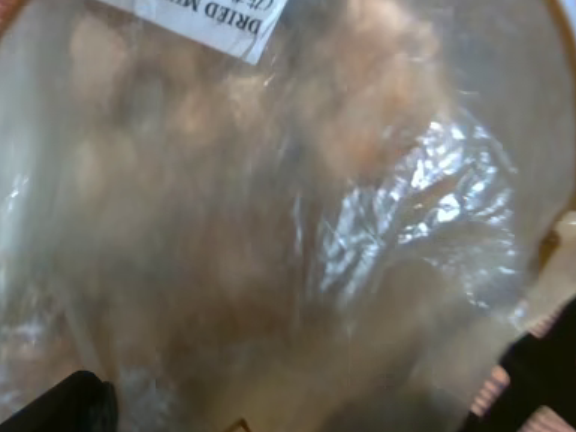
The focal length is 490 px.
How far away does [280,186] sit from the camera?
0.326 feet

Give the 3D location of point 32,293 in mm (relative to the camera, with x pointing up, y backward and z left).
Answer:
(-18, -105, 58)

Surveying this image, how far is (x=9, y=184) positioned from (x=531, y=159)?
10.8 centimetres

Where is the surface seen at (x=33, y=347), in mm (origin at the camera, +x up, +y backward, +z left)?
(-30, -104, 57)

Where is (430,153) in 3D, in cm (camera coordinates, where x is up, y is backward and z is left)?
(1.2, -9.5, -2.7)

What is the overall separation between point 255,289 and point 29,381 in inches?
2.19

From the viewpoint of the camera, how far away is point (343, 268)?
98 millimetres

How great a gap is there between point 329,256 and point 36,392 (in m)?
0.07

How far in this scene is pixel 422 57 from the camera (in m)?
0.09

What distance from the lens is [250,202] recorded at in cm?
10.0

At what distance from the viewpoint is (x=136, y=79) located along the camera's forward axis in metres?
0.10

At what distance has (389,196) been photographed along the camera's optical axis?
0.316ft

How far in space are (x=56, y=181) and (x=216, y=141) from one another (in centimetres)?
3.7

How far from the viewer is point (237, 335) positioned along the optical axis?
0.332 ft

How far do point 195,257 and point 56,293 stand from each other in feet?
0.11

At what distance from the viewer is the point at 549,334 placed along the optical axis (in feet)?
0.35

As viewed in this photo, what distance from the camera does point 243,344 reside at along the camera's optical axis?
0.10 meters

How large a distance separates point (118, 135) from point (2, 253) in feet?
0.12
